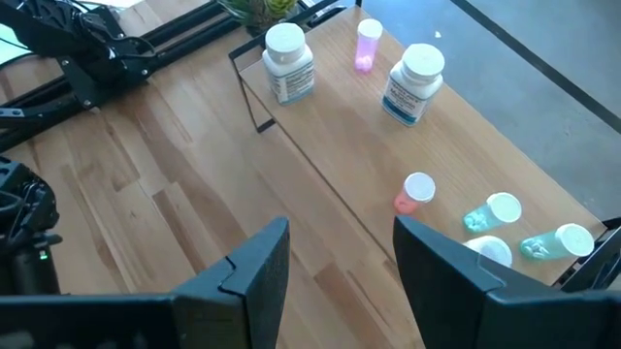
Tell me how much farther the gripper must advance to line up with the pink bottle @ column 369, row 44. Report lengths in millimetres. 287
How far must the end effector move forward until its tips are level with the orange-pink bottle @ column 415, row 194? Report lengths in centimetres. 15.6
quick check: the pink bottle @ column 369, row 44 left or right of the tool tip right
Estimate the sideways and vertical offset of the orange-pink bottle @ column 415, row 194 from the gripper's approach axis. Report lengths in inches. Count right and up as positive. [3.0, -2.2]
